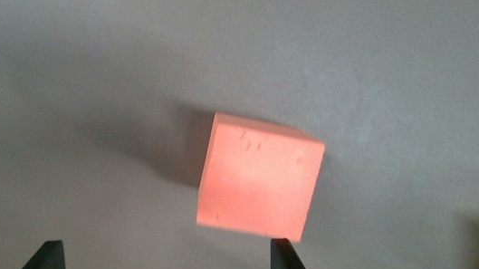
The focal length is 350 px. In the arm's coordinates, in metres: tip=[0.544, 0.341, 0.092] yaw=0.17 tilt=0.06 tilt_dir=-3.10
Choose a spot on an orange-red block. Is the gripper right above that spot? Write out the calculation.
Orange-red block: pixel (263, 165)
Going straight down, the gripper lands at: (183, 182)
Error right in the picture ≈ 0.050 m
Error up in the picture ≈ 0.027 m
Picture right, in the arm's axes = (cos(yaw), sin(yaw)) = (cos(0.17), sin(0.17)) = (0.986, 0.169)
Picture up, in the arm's axes = (-sin(yaw), cos(yaw)) = (-0.169, 0.986)
Move = error right × picture right + error up × picture up = 0.050 × (0.986, 0.169) + 0.027 × (-0.169, 0.986) = (0.045, 0.035) m
New position = tip + move = (0.544, 0.341) + (0.045, 0.035) = (0.589, 0.376) m
Distance to move = √(0.045² + 0.035²) = 0.057 m
Lined up (within 0.02 m)? 0.057 ≥ 0.02, so no
